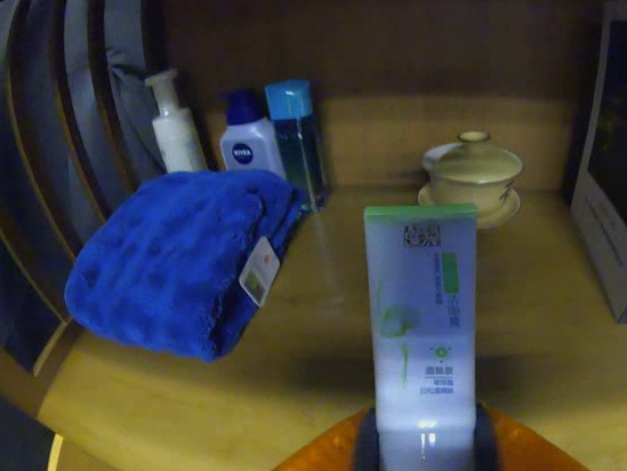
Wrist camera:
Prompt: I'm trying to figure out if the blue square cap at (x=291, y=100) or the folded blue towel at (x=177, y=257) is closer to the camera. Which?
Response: the folded blue towel

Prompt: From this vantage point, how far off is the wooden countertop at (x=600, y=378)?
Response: 15.1cm

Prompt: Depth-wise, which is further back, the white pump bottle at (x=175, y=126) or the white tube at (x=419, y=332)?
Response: the white pump bottle

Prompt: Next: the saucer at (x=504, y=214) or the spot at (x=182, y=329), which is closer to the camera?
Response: the spot at (x=182, y=329)

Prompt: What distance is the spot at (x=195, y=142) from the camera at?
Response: 39.9cm

